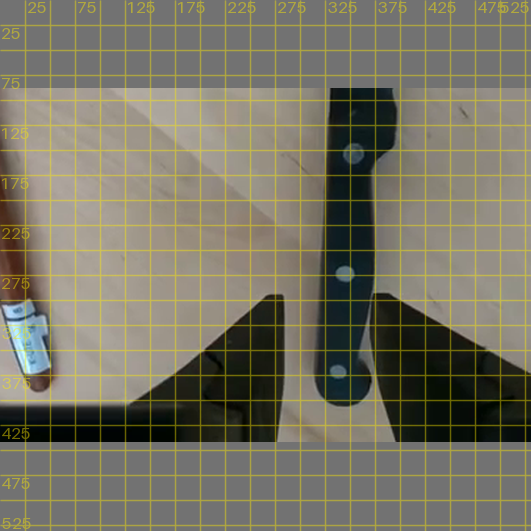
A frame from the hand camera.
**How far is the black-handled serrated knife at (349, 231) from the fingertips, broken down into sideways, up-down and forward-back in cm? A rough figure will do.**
Right by 1 cm, up by 0 cm, forward by 5 cm.

